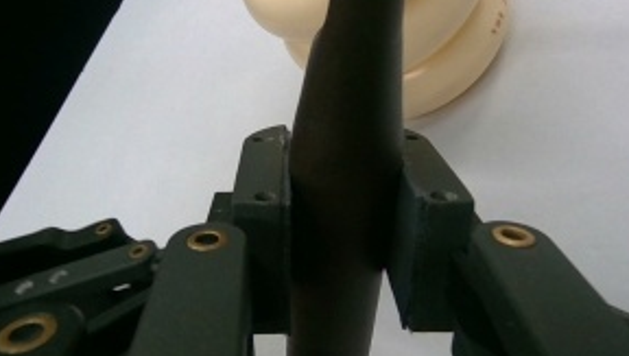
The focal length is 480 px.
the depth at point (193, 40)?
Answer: Around 0.421 m.
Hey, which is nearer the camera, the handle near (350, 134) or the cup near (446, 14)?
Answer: The handle.
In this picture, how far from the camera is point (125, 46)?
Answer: Around 0.507 m.
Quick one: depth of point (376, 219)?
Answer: Around 0.091 m.
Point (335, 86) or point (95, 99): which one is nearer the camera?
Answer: Point (335, 86).
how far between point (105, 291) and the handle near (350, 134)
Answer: Around 0.079 m.
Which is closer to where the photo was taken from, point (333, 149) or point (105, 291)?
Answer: Point (333, 149).
